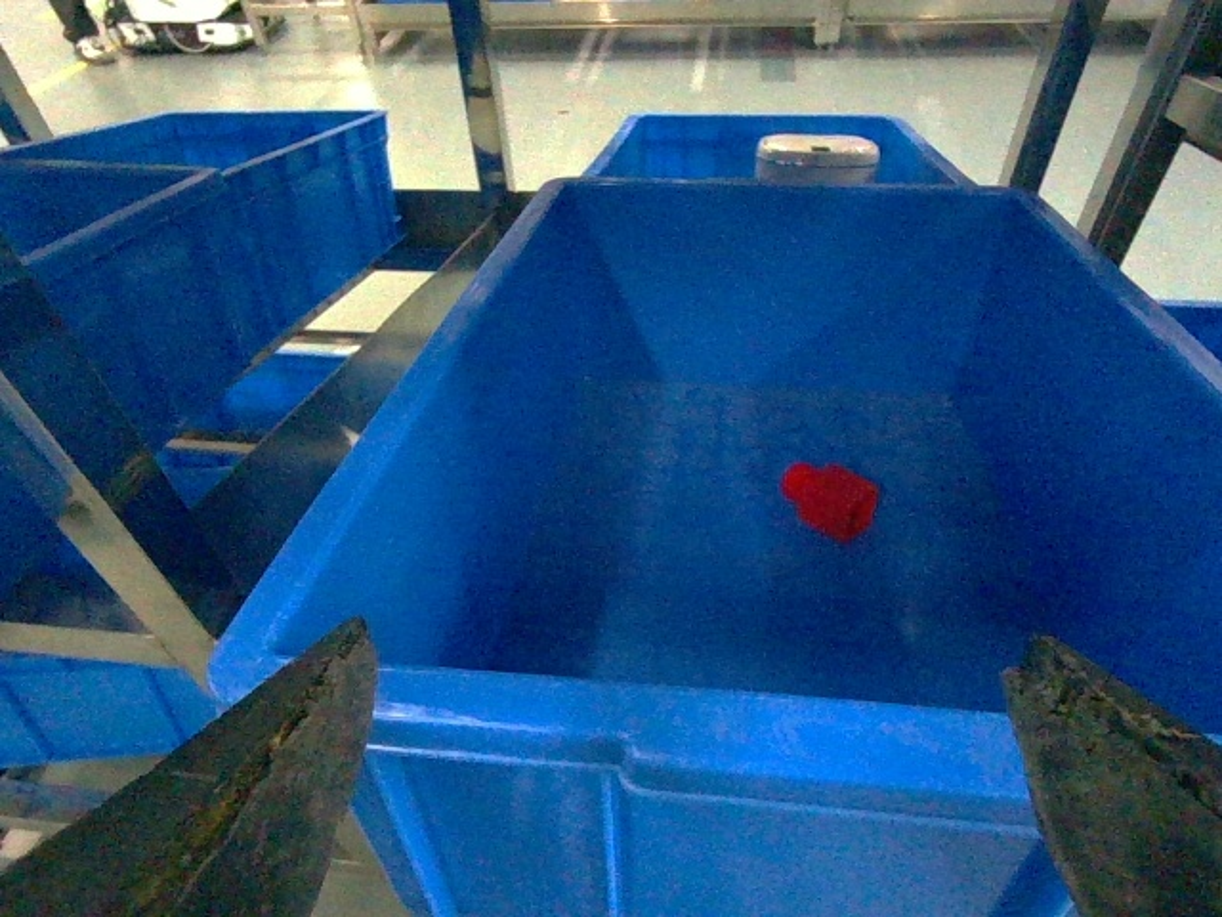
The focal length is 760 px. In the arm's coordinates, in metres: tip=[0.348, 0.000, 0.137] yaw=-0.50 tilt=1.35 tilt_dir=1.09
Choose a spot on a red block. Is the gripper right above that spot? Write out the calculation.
Red block: at (831, 501)
Where the gripper would land: below the picture
Gap right in the picture ≈ 0.105 m
Gap up in the picture ≈ 0.285 m
Picture right, in the arm's axes = (cos(yaw), sin(yaw)) = (cos(-0.50), sin(-0.50)) = (0.878, -0.479)
Picture up, in the arm's axes = (-sin(yaw), cos(yaw)) = (0.479, 0.878)
Move = gap right * picture right + gap up * picture up = 0.105 * (0.878, -0.479) + 0.285 * (0.479, 0.878) = (0.229, 0.200) m
Goal = tip + move = (0.348, 0.000) + (0.229, 0.200) = (0.577, 0.200) m
Distance to move = sqrt(0.229^2 + 0.200^2) = 0.304 m
Lined up (within 0.02 m)? 0.304 >= 0.02, so no
